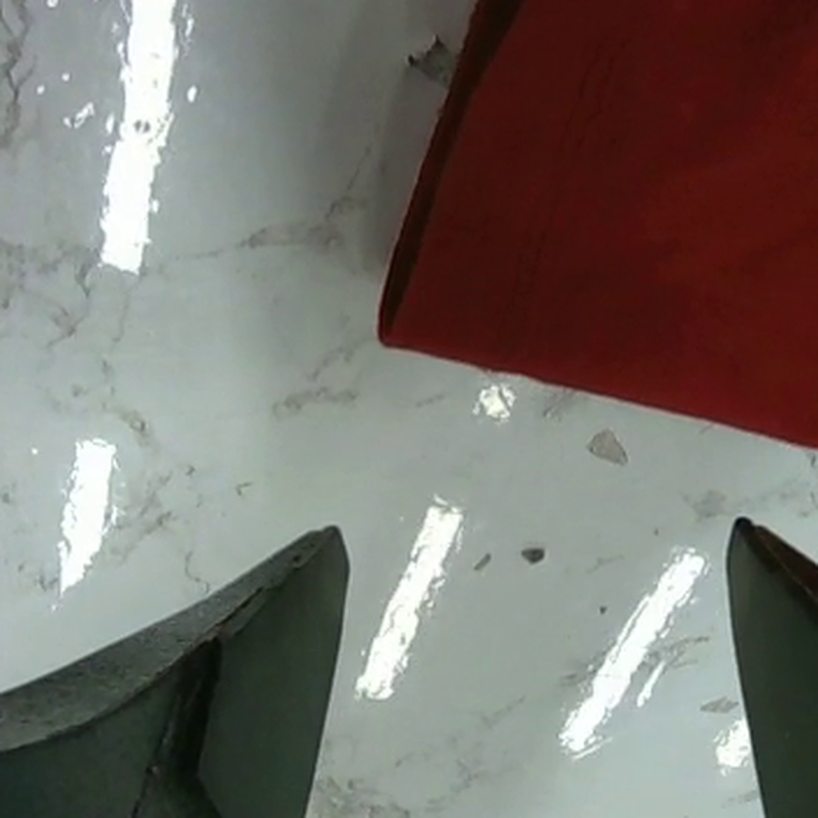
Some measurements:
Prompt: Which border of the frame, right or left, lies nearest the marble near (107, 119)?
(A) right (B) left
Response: B

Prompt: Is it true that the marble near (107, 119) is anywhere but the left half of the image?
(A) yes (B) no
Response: B

